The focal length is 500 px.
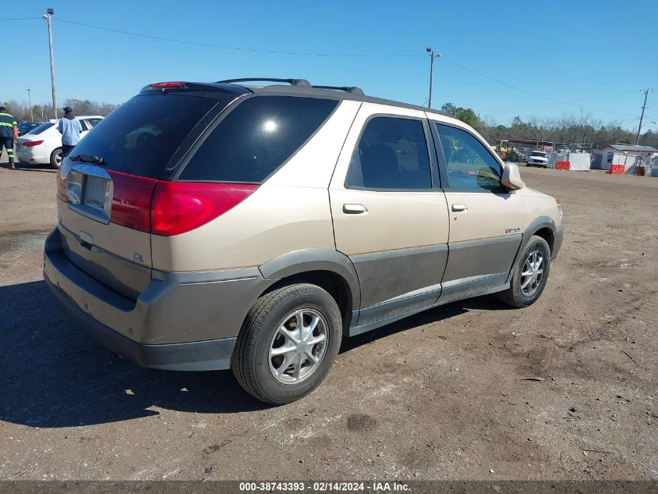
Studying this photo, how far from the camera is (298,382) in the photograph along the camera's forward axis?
320cm

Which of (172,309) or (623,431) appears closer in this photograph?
(172,309)

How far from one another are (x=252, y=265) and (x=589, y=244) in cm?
777

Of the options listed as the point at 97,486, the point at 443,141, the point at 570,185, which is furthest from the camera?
the point at 570,185

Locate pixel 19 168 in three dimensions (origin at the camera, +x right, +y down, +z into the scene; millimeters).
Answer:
(-9485, -2410, 15359)

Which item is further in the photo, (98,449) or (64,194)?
(64,194)

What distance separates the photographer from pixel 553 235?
548 cm

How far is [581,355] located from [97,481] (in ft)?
12.1

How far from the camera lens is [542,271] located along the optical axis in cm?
539

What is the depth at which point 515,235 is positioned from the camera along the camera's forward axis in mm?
4787

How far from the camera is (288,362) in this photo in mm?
3117

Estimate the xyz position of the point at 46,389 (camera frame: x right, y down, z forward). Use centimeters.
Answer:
(-182, 92, 322)

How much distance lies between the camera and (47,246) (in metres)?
3.60

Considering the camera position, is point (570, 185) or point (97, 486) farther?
point (570, 185)

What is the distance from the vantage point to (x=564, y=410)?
3.33m

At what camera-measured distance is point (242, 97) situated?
2.95 metres

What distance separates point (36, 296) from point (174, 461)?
9.67 ft

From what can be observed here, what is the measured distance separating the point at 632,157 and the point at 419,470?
56.3m

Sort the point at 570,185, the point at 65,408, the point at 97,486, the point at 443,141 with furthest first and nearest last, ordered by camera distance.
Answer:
the point at 570,185 > the point at 443,141 > the point at 65,408 > the point at 97,486

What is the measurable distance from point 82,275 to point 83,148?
0.88 metres

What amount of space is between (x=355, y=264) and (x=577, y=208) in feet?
41.7

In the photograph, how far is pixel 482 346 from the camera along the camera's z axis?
14.1 ft

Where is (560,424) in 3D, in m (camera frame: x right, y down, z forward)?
(1.45, 1.12, 3.16)
